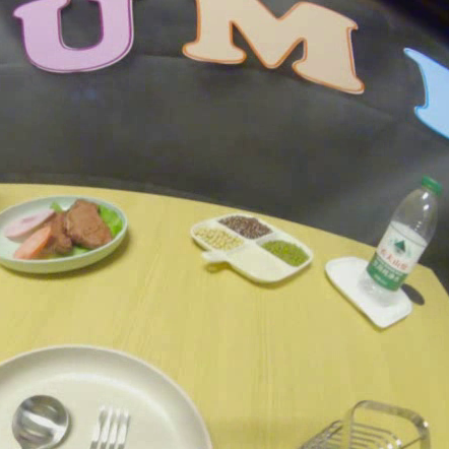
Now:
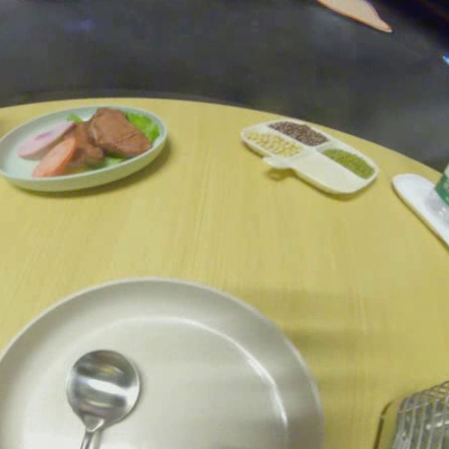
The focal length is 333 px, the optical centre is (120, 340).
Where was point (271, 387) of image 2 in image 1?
[175, 438]
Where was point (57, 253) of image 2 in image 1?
[22, 322]
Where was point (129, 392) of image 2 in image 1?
[60, 428]
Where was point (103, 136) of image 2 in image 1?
[74, 228]
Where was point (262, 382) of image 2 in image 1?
[168, 433]
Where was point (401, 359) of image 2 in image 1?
[306, 419]
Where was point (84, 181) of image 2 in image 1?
[53, 266]
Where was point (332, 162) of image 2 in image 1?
[268, 253]
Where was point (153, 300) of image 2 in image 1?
[88, 363]
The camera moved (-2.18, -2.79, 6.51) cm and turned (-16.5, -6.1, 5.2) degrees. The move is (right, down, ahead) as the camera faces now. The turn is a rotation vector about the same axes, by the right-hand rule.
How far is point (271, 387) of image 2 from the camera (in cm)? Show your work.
In image 1: (175, 438)
Lens distortion: too large to triangulate
Depth by eye ~ 19.7 cm
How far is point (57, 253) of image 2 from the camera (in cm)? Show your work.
In image 1: (22, 322)
Lens distortion: too large to triangulate
Depth by eye ~ 28.4 cm
